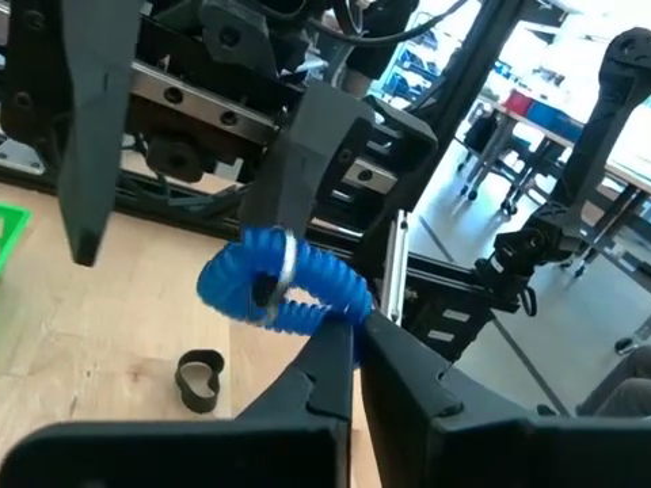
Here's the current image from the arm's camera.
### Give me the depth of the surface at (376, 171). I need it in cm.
18.4

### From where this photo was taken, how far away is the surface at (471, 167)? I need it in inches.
185.6

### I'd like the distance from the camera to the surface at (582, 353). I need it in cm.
276.9

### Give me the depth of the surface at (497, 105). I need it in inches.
176.5

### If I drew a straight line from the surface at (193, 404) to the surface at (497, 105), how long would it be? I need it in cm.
480.3

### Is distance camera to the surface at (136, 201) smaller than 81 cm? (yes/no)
Yes

